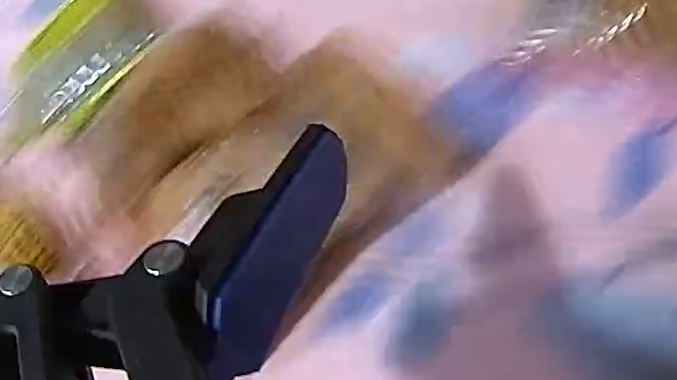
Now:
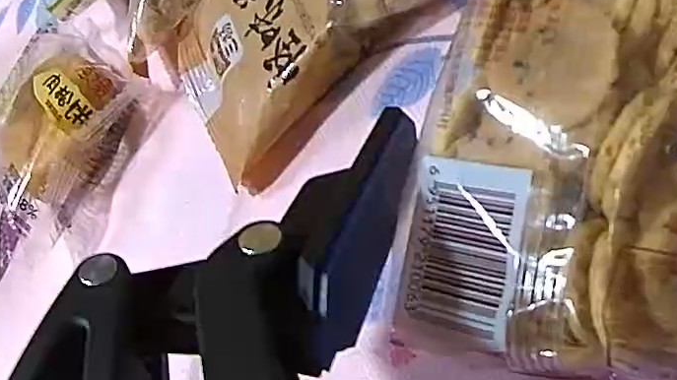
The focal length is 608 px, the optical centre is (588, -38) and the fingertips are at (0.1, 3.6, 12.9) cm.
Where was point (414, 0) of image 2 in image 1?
[360, 218]
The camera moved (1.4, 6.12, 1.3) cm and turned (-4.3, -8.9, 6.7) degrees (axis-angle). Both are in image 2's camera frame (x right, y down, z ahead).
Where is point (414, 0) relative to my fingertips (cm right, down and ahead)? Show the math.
Match in image 1: (360, 218)
Lens distortion: too large to triangulate
Estimated depth ≈ 15.1 cm
Right of the camera = (x - centre x) × depth / focal length = (414 - 588) × 15.1 / 608 = -4.3 cm
Down from the camera = (y - centre y) × depth / focal length = (0 - (-38)) × 15.1 / 608 = 0.9 cm
Offset = (right, down, depth) - fingertips = (-4.3, 0.9, 15.1) - (0.1, 3.6, 12.9) = (-4.4, -2.7, 2.2) cm
Would the fingertips close on that exact spot? no
